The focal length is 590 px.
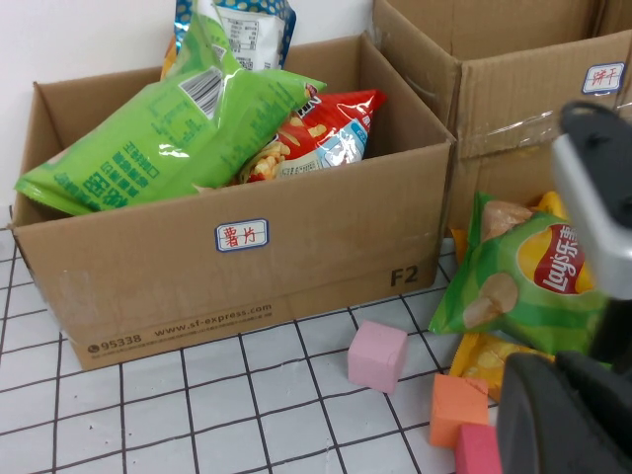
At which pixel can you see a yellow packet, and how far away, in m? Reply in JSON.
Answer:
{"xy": [489, 358], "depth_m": 0.445}

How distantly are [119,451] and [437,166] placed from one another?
0.306m

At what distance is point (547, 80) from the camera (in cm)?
47.5

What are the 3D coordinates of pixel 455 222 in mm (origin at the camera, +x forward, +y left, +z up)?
(559, -134, 21)

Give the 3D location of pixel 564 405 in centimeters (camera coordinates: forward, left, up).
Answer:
(8.8, -3.7, -2.4)

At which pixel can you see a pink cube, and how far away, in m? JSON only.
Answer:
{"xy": [375, 356], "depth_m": 0.434}

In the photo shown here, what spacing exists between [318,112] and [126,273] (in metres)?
0.222

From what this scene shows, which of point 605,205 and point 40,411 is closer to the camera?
point 605,205

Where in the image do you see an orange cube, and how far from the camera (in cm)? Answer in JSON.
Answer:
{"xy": [456, 407], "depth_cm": 39.9}

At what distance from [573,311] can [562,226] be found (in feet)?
0.214

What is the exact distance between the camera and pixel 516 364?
10.6cm

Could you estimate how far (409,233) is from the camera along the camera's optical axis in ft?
1.551

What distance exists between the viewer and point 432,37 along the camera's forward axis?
614 mm

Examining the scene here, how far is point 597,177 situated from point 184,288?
304mm

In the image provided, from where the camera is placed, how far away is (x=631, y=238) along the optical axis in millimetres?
198

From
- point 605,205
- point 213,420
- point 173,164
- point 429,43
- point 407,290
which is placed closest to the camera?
point 605,205

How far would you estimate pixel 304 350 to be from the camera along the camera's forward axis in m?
0.484

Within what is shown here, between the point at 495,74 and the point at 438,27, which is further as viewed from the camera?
the point at 438,27

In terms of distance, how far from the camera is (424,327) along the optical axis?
496 millimetres

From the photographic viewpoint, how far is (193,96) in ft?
1.324
